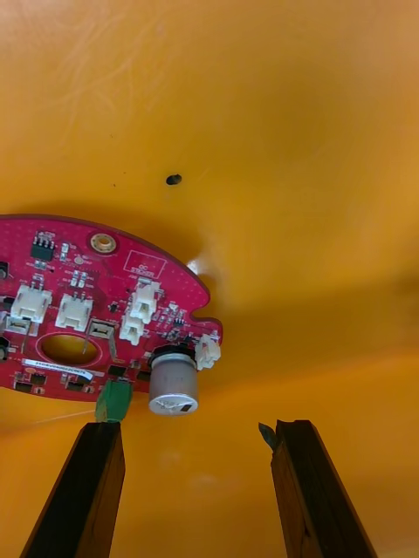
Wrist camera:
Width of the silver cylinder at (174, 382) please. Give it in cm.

1.5 cm

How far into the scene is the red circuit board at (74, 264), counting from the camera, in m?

0.087 m

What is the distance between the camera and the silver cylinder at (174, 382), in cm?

10.6 cm

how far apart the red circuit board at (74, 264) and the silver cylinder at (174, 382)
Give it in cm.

4.7 cm

